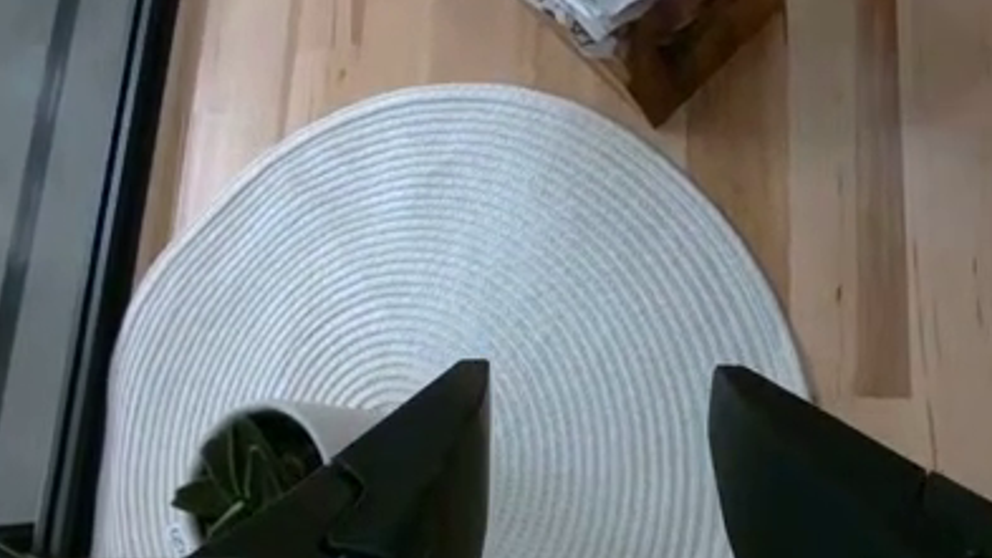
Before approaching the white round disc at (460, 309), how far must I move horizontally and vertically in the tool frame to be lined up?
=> left: 48 mm / down: 95 mm
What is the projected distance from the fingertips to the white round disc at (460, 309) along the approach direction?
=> 257 mm
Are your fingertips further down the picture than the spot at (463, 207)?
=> yes
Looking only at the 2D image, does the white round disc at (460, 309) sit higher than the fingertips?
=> yes
